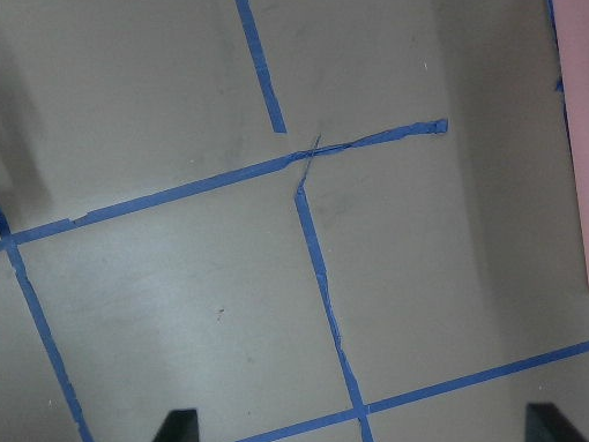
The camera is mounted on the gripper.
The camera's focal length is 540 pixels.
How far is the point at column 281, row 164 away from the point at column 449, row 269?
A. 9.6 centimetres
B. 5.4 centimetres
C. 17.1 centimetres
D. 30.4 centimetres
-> C
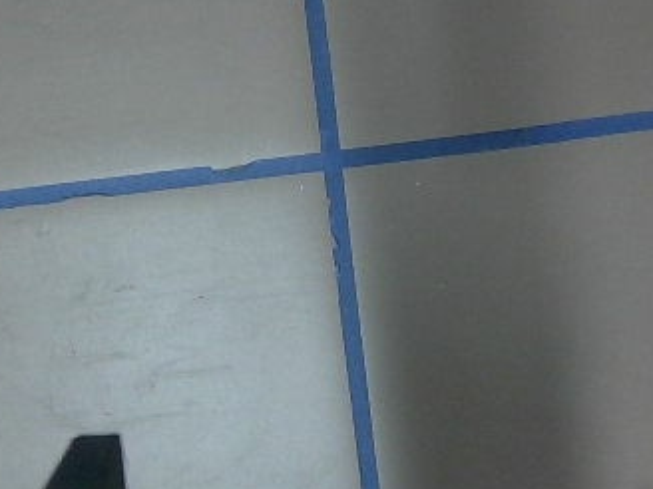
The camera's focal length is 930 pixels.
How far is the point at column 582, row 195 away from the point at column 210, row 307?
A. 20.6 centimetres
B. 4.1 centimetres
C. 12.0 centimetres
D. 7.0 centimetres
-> A
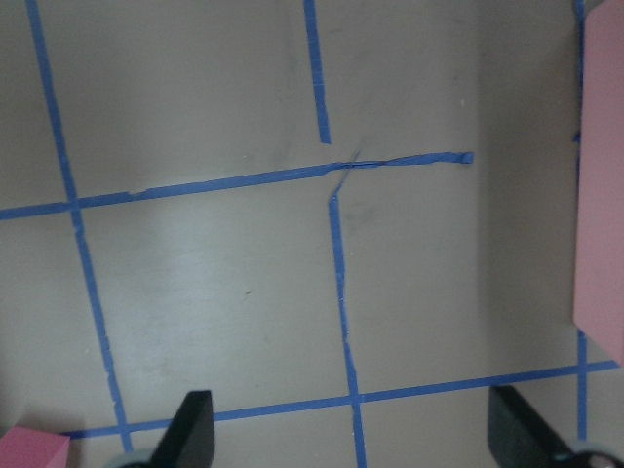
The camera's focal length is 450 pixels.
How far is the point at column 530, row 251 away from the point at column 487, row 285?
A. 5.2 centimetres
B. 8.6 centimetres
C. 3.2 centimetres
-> A
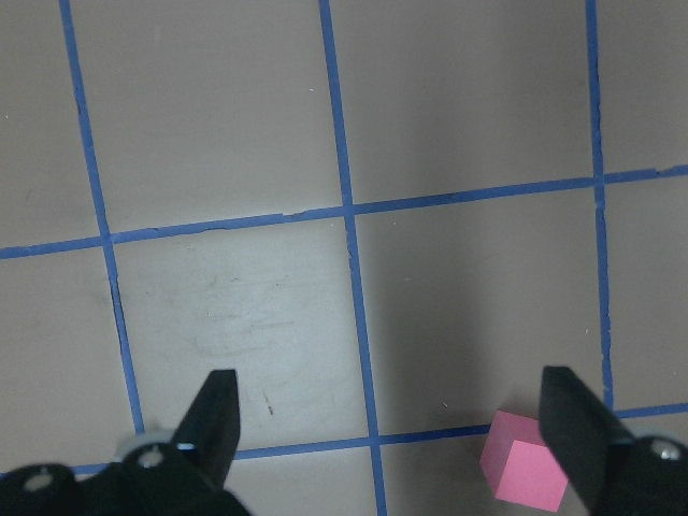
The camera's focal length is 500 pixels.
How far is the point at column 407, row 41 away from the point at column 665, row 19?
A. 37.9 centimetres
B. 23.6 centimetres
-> B
